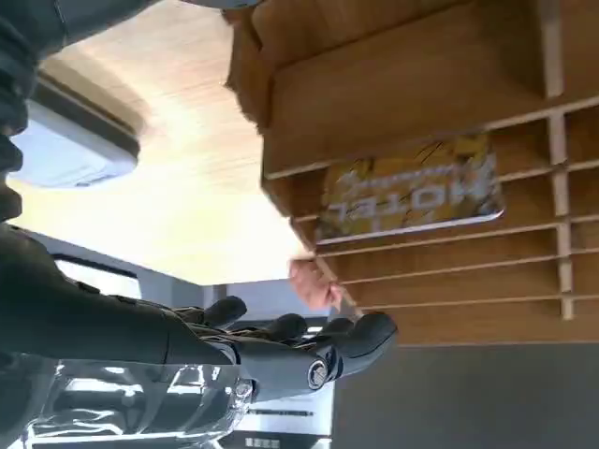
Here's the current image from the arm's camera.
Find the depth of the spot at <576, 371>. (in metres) Approximately 0.321 metres.
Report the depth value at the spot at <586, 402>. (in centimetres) The camera is 30.8 centimetres from the spot at <586, 402>.
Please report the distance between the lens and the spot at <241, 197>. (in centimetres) About 38.3 centimetres from the camera.
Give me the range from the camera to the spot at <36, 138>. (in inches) 8.7 inches or so.
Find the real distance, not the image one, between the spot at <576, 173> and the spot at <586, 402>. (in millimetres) Around 253 millimetres.
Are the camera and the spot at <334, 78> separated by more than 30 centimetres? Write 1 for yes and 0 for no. 0
